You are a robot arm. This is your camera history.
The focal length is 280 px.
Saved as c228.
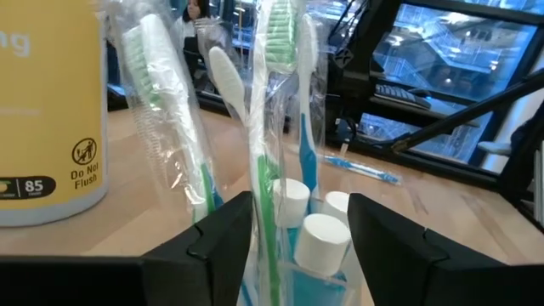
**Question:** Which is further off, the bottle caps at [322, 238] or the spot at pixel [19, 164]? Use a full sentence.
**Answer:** Comparing the spot at pixel [19, 164] and the bottle caps at [322, 238], the more distant object is the spot at pixel [19, 164].

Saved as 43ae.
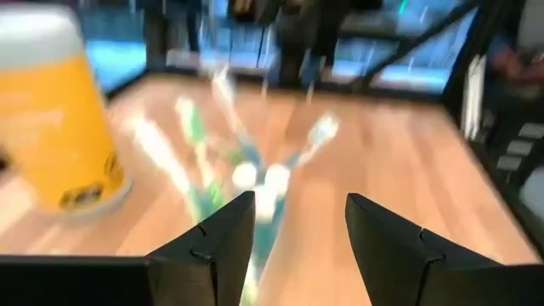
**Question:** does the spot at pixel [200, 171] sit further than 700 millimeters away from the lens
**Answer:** No

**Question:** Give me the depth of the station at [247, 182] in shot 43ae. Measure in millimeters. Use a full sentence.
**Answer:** The depth of the station at [247, 182] in shot 43ae is 267 millimeters.

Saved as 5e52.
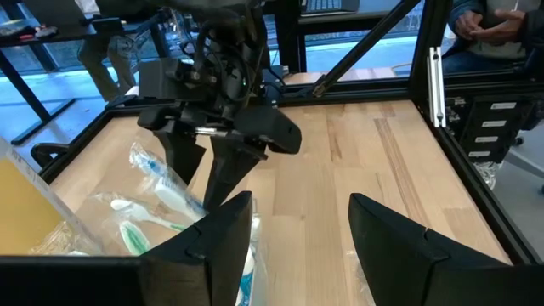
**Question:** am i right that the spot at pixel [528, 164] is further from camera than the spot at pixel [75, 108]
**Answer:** No

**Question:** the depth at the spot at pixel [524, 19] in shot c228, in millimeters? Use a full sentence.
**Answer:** The spot at pixel [524, 19] in shot c228 is at a depth of 2472 millimeters.

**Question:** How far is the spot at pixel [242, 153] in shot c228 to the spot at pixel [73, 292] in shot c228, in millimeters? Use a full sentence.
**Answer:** The Euclidean distance from the spot at pixel [242, 153] in shot c228 to the spot at pixel [73, 292] in shot c228 measures 408 millimeters.

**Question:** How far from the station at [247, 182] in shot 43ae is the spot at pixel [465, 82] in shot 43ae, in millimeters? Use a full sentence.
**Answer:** Taking depth into account, the spot at pixel [465, 82] in shot 43ae and the station at [247, 182] in shot 43ae are 534 millimeters apart.

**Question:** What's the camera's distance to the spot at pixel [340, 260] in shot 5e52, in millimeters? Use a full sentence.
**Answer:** The spot at pixel [340, 260] in shot 5e52 lies at roughly 339 millimeters from the camera.

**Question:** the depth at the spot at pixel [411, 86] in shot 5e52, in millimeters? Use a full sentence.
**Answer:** The spot at pixel [411, 86] in shot 5e52 has a depth from the camera of 591 millimeters.

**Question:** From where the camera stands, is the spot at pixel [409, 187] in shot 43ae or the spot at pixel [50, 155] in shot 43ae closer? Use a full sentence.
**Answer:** In the comparison between the spot at pixel [409, 187] in shot 43ae and the spot at pixel [50, 155] in shot 43ae, the closer to the camera is the spot at pixel [50, 155] in shot 43ae.

